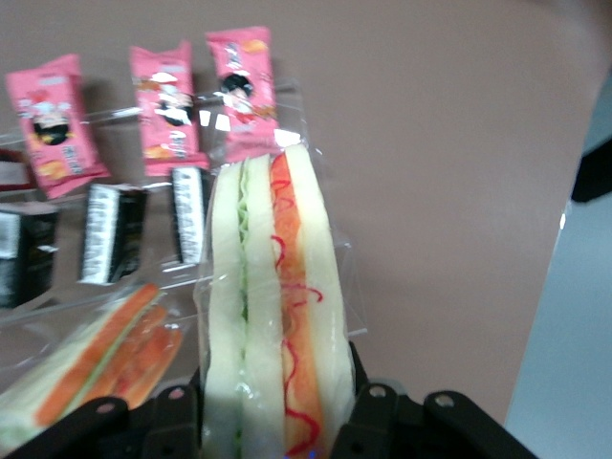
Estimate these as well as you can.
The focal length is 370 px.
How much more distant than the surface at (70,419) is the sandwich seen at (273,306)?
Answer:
about 4.0 cm
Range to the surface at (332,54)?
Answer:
about 42.3 cm
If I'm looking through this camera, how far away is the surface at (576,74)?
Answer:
about 46.8 cm
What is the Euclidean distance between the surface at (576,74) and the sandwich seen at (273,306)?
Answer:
about 53.6 cm
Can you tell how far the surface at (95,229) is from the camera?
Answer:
about 26.8 cm
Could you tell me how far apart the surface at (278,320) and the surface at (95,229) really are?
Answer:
about 20.2 cm
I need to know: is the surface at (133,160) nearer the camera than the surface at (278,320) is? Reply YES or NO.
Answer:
NO
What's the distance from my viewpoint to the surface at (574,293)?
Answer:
about 123.7 cm
